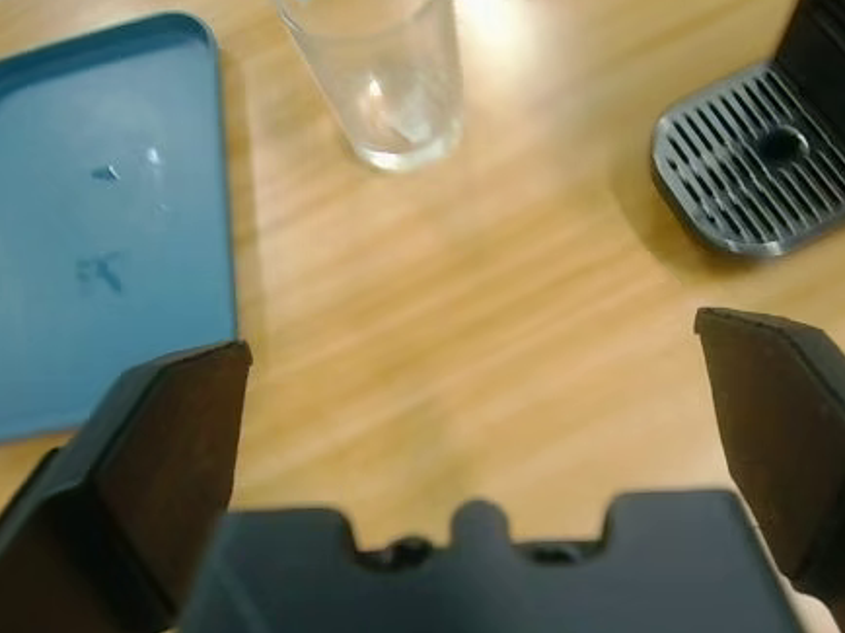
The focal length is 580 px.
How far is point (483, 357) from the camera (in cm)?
26.9
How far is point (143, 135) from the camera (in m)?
0.324
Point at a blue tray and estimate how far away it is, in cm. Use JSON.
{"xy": [80, 248], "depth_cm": 30.9}
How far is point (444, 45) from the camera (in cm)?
24.7
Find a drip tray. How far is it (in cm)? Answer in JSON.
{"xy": [756, 178], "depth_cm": 24.9}
